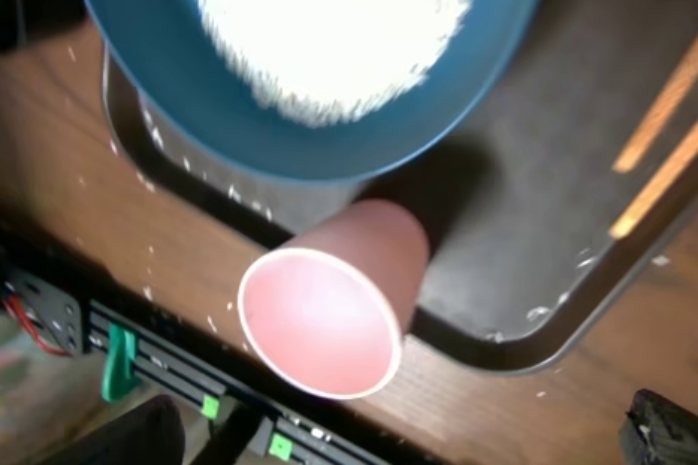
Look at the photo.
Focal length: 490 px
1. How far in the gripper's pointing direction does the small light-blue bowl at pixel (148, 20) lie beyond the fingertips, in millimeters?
189 mm
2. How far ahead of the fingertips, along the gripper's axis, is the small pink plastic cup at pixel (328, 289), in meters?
0.117 m
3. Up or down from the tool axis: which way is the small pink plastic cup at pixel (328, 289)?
down
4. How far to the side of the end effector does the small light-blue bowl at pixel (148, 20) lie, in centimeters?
left by 12.1 cm
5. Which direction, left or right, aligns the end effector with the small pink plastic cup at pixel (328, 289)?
left
